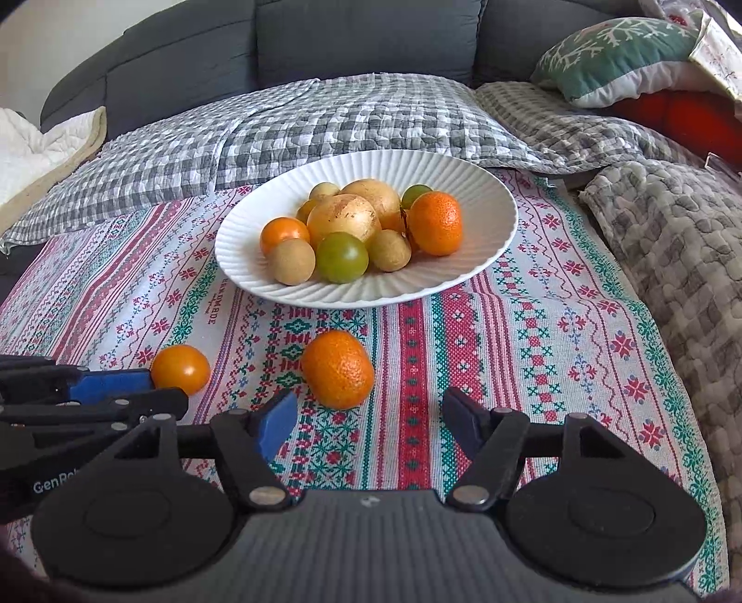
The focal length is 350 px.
Question: Am I right that the dimpled mandarin at (337, 369) is wider than 3 inches? True or false?
Answer: False.

Question: What depth does the camera see the white ribbed plate at (371, 296) at in inches?
Answer: 6.6

Question: Distance of the dimpled mandarin at (337, 369) relative to the white ribbed plate at (371, 296) in inches?
Answer: 1.6

